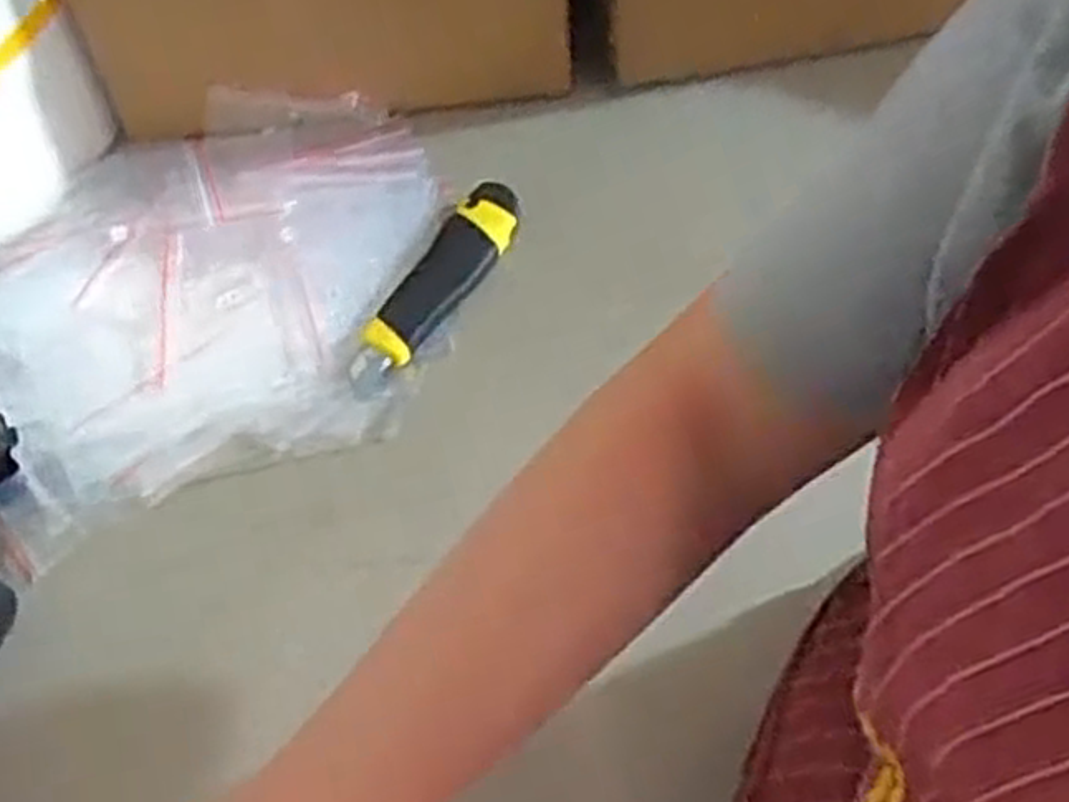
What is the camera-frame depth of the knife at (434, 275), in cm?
67.7
